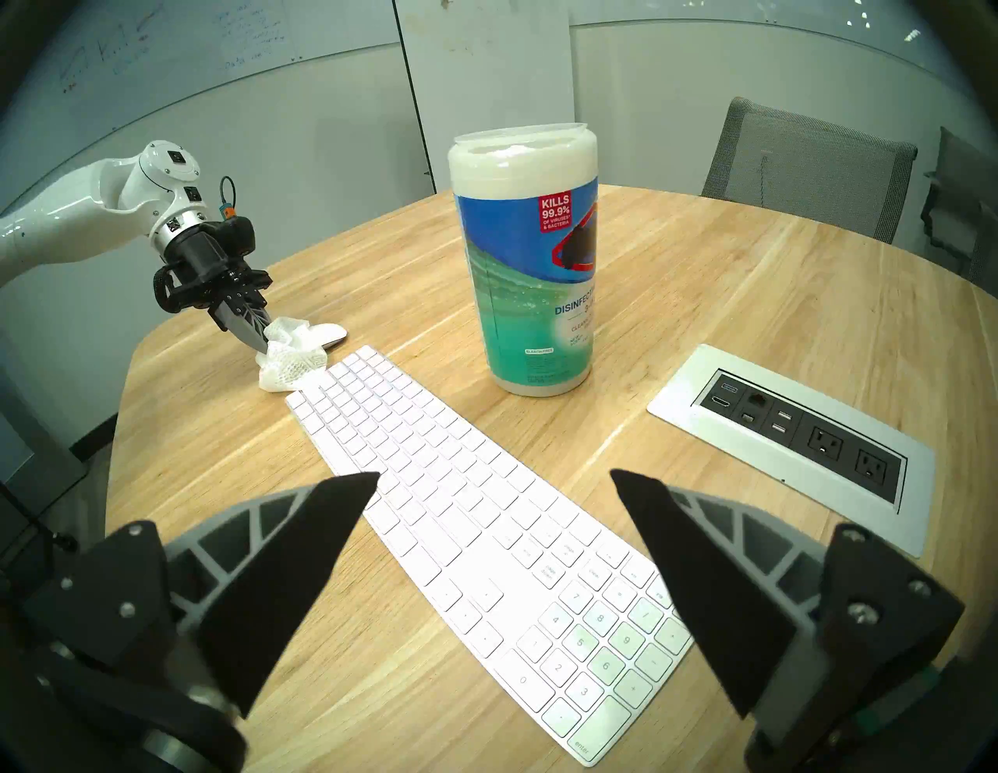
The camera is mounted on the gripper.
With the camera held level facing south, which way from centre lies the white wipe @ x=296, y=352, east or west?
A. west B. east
B
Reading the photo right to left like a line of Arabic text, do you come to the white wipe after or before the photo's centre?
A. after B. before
A
